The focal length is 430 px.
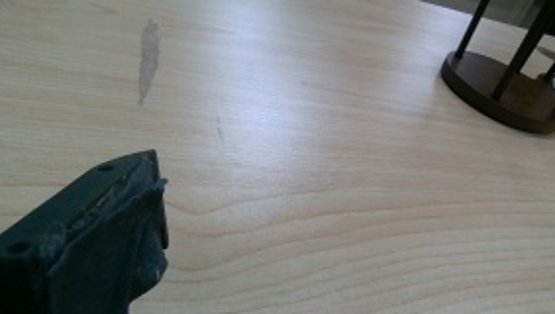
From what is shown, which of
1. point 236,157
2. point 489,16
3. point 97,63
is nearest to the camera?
point 236,157

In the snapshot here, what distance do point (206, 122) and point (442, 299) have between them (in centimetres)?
13.1

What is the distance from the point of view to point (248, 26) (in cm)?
30.8

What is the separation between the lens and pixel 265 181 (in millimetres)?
188

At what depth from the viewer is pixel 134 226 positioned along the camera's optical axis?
0.256 feet

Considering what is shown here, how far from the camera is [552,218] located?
0.723ft

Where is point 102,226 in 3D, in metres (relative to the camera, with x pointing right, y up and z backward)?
(-0.026, -0.011, -0.069)

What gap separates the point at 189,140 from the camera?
196 millimetres

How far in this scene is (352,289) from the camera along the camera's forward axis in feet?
0.504

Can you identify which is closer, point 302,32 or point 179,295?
point 179,295

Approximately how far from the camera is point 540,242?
20.2 centimetres

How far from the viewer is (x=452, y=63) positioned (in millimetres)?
333

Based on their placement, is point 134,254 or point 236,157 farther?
point 236,157

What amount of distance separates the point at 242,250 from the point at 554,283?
14.4cm

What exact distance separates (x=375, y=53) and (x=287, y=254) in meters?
0.225

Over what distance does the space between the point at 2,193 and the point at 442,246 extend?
6.63 inches

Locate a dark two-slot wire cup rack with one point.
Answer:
(516, 95)

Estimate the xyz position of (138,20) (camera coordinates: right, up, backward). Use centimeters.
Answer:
(-8.3, 8.3, -27.0)
